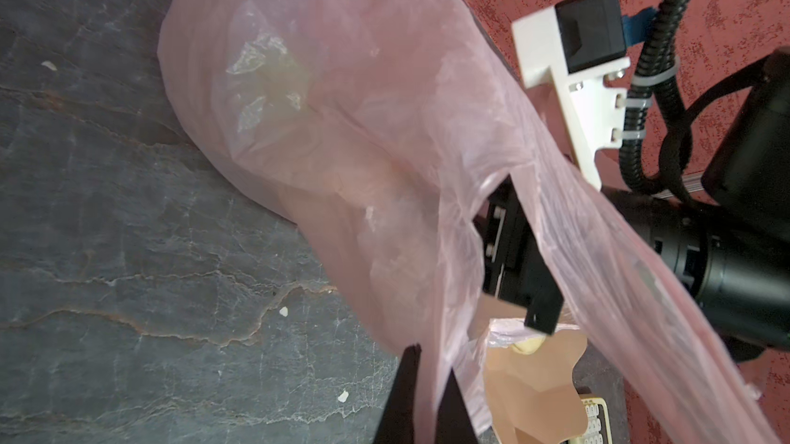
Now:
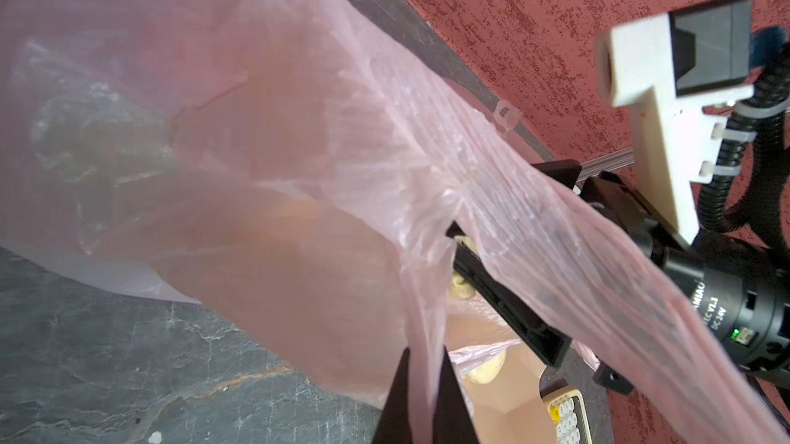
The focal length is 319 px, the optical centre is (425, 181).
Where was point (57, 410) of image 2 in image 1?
[228, 266]
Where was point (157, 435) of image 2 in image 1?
[285, 309]
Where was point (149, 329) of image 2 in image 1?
[285, 227]
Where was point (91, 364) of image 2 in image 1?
[249, 240]
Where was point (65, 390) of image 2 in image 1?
[234, 253]
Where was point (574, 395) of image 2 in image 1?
[599, 403]
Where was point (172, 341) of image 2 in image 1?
[299, 242]
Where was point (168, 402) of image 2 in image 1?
[293, 288]
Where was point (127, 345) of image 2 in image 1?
[271, 234]
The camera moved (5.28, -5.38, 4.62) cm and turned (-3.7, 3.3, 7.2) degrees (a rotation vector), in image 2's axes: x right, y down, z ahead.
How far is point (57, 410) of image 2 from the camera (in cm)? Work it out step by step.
Match in image 1: (228, 266)
Lens distortion: small, but non-square pixels can throw off triangulation
Estimated depth ~ 16.4 cm
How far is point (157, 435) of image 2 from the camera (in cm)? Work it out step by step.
Match in image 1: (285, 309)
Lens distortion: small, but non-square pixels can throw off triangulation
Estimated depth ~ 18.7 cm
